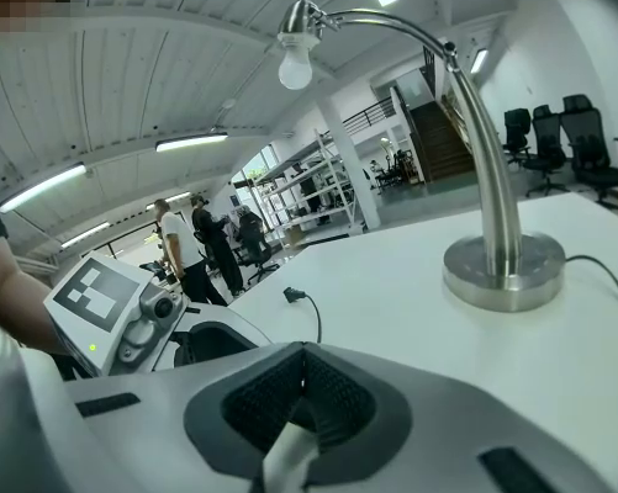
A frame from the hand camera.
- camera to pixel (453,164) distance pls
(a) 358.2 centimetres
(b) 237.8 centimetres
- (a)
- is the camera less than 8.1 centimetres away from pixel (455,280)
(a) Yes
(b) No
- (b)
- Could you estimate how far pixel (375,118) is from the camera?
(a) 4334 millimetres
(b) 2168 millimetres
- (a)
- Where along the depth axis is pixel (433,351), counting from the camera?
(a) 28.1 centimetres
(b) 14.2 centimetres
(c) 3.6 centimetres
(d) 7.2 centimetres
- (b)
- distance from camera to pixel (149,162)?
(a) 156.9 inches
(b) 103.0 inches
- (b)
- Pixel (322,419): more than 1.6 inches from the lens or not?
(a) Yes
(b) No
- (a)
